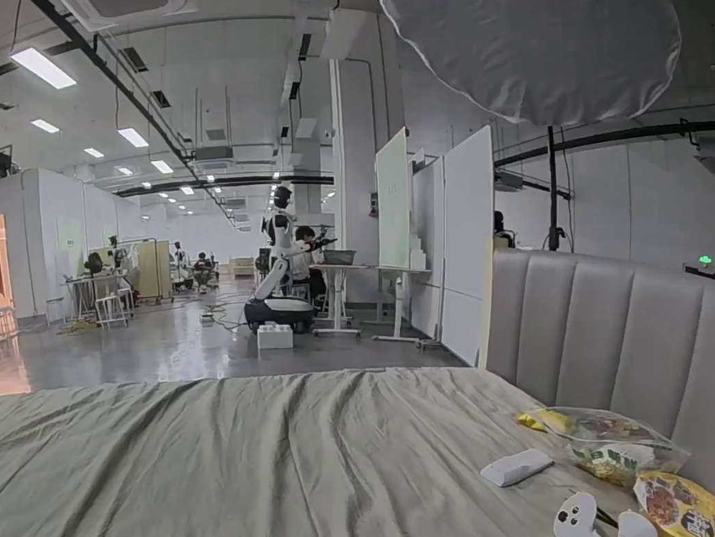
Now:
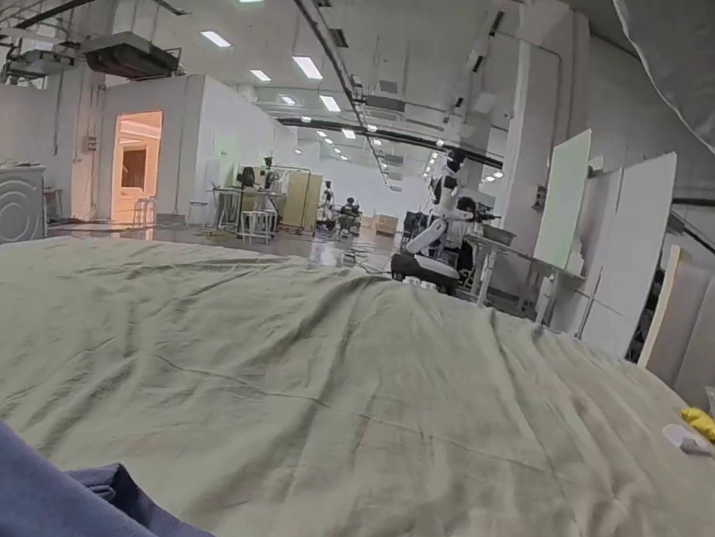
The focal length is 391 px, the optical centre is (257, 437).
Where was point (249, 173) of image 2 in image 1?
[95, 259]
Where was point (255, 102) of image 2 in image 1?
[92, 181]
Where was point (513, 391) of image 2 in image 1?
[272, 527]
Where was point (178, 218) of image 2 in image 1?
[40, 319]
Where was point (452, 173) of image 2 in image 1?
[281, 211]
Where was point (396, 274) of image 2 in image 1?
[249, 328]
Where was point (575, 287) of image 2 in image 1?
[424, 281]
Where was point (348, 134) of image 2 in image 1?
[187, 190]
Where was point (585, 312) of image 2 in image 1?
[439, 302]
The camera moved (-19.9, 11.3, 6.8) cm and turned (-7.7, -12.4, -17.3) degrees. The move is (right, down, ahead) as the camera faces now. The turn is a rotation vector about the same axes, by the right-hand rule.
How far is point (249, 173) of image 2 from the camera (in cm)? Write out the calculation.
In image 1: (95, 259)
Lens distortion: too large to triangulate
Depth by eye: about 530.9 cm
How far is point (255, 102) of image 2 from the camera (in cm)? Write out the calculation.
In image 1: (92, 181)
Lens distortion: too large to triangulate
Depth by eye: about 568.1 cm
